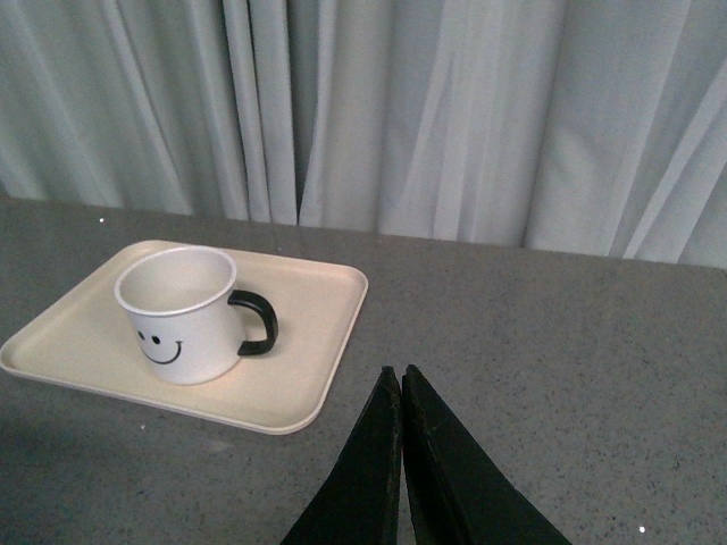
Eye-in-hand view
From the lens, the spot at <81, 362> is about 0.407 m away.
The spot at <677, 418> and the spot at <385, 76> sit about 0.423 m from each other.
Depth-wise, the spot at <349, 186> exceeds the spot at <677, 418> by 0.236 m.
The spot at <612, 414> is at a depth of 0.358 m.
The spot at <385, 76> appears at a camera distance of 0.491 m.
